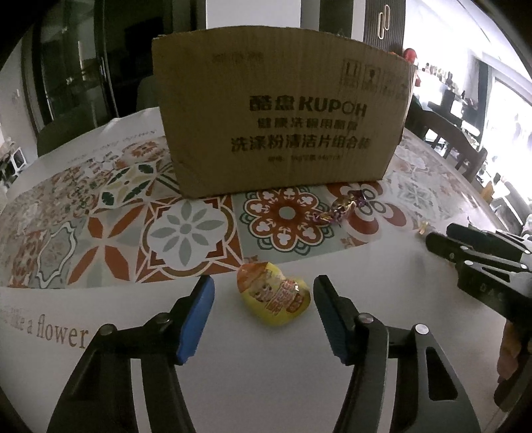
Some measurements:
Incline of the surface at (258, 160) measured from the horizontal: 87°
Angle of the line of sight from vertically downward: 44°
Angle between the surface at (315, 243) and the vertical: 90°
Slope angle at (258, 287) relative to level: 31°
